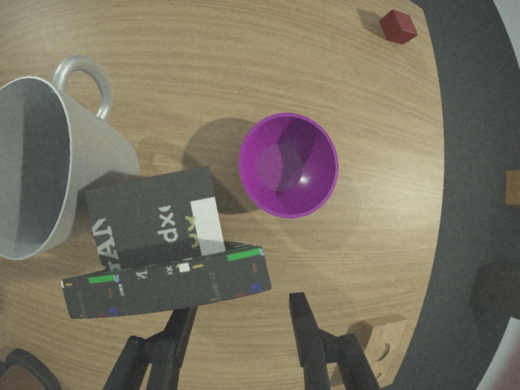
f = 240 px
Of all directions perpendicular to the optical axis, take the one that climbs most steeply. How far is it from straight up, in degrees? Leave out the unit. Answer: 78
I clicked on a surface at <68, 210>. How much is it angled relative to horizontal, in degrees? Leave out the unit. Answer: 90
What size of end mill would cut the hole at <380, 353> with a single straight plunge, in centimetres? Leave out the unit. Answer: 3.0
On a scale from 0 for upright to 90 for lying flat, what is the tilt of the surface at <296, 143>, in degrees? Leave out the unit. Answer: 46
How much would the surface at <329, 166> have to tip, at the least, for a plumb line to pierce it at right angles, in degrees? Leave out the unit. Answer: 75
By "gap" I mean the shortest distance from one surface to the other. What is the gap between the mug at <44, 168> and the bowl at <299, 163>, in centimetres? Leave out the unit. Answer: 7.9
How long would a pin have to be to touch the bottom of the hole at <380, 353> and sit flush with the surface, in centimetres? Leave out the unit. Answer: 0.4
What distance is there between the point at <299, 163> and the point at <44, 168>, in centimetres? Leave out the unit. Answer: 22.2
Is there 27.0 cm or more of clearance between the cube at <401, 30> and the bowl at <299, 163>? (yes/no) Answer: No
